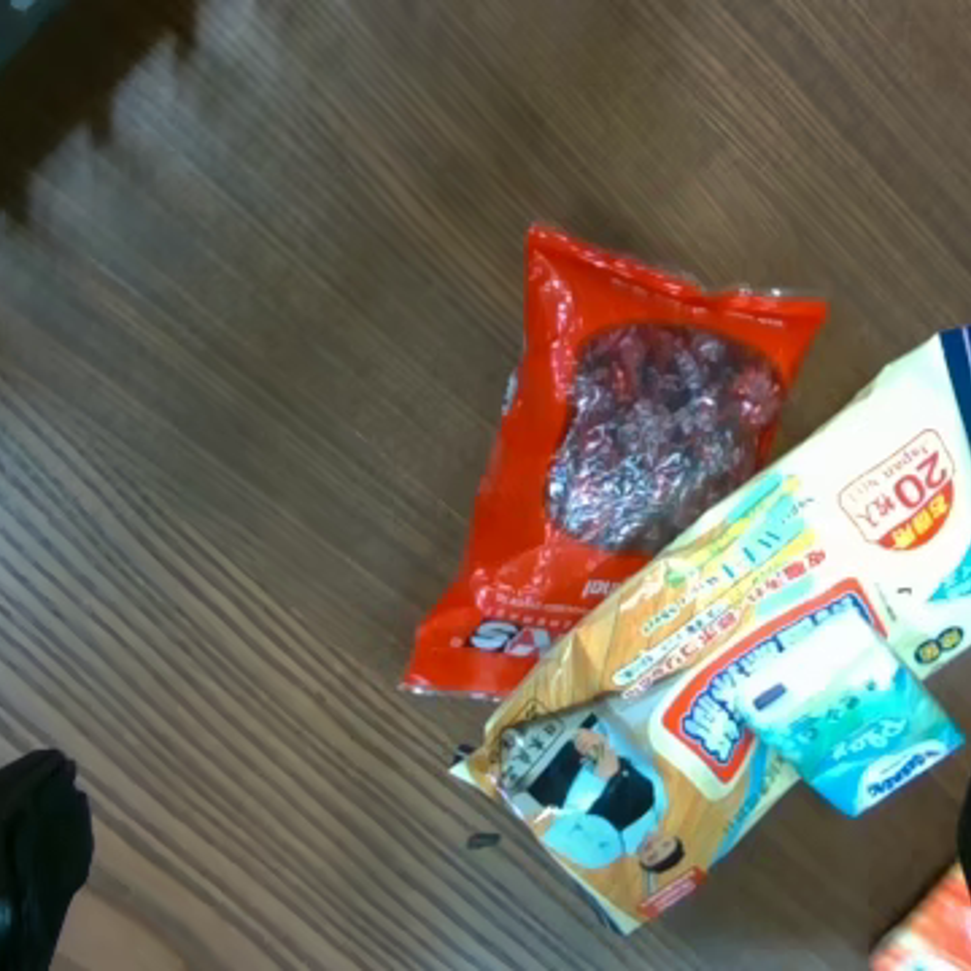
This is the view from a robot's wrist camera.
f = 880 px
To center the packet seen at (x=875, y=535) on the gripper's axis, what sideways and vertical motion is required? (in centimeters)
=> It's 11.4 cm right and 6.6 cm down in the gripper's frame.
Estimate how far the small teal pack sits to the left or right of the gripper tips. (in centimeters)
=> 10.4 cm right, more or less.
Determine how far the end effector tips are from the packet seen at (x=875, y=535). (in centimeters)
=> Estimated at 22.0 cm.
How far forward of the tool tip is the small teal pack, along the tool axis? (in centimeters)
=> The small teal pack: 15.8 cm.
